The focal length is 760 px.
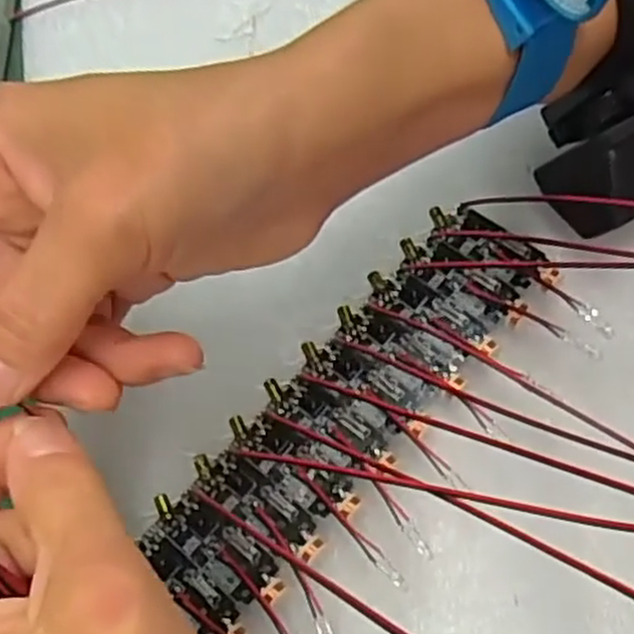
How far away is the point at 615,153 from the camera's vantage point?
0.717 ft

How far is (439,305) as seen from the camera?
0.782 ft

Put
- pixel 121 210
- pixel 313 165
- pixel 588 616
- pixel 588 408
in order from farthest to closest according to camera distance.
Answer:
pixel 588 408, pixel 588 616, pixel 313 165, pixel 121 210

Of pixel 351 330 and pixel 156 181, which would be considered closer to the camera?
pixel 156 181

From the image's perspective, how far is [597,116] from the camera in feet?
0.79

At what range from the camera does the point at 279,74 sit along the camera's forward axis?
170 millimetres

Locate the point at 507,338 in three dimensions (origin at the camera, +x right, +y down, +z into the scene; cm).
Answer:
(5.9, 0.7, 23.3)

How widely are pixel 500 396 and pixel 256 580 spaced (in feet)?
0.28

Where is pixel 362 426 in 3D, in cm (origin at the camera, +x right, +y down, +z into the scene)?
(1.3, 3.3, 22.1)

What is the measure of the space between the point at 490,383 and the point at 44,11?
0.23m

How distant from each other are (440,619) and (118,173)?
0.14 meters

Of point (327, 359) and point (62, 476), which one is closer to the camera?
point (62, 476)

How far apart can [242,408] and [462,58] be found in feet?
0.37

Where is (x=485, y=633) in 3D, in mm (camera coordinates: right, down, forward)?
(46, 86, 197)

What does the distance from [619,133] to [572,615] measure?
135 millimetres

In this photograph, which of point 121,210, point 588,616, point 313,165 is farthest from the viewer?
point 588,616

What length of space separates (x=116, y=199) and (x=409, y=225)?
12.1 centimetres

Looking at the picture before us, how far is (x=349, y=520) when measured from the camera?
8.12 inches

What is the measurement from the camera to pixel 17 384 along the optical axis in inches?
6.45

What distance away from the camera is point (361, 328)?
0.24m

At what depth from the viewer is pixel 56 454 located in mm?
161

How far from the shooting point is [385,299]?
0.24m

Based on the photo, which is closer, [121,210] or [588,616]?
[121,210]
